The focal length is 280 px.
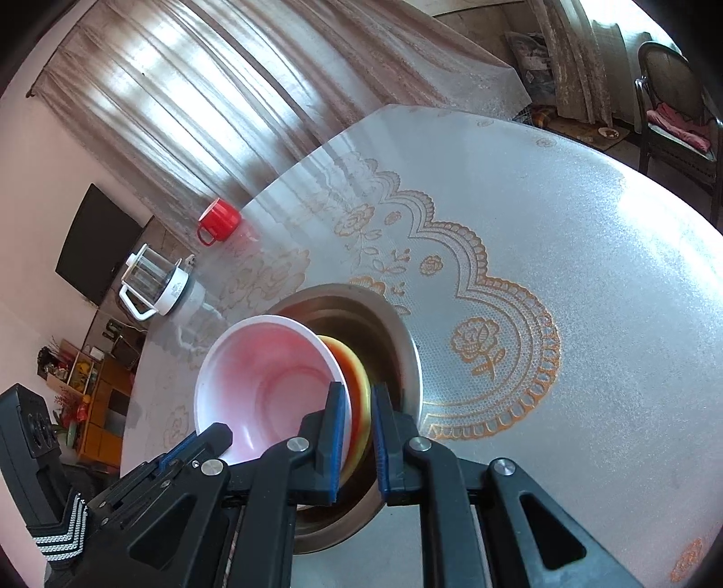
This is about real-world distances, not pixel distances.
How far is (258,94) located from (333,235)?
1.558 meters

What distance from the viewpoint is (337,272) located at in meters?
0.288

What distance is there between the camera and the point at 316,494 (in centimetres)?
6.3

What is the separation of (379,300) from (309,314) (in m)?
0.054

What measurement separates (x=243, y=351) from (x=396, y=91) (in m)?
1.633

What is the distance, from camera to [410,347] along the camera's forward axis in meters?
0.132

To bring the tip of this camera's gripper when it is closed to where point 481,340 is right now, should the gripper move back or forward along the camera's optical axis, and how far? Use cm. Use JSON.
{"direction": "forward", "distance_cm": 3.6}

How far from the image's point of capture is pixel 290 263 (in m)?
0.357

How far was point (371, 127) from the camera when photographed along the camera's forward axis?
526 millimetres

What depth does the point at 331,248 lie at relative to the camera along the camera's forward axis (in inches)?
12.61

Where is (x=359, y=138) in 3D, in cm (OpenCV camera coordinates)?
(0.9, -38.3, 51.3)

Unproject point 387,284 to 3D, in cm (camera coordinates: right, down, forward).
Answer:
(2.8, -2.7, 24.0)

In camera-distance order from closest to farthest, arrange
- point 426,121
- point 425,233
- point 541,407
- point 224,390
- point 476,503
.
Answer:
point 476,503, point 541,407, point 224,390, point 425,233, point 426,121

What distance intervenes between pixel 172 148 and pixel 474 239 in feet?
6.111

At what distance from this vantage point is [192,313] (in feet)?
1.619

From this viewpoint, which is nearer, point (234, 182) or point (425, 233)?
point (425, 233)

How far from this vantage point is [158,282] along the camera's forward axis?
0.571 meters

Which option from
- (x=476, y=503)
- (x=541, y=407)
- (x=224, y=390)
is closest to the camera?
(x=476, y=503)

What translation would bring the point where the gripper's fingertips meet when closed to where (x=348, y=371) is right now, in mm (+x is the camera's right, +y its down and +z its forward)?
(-4, -10, 6)

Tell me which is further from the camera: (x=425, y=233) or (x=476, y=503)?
(x=425, y=233)

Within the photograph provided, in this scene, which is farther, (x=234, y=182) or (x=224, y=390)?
(x=234, y=182)

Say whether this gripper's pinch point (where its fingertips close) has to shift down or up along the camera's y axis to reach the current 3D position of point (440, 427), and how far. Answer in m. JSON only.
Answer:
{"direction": "down", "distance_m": 0.030}

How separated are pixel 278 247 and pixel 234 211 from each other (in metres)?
0.317

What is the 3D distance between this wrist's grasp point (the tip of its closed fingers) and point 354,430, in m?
0.018

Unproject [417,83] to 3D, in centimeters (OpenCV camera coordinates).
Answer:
(33.6, -126.0, 108.5)

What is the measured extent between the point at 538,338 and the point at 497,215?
12.3cm

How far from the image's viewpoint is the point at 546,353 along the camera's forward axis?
0.136 m
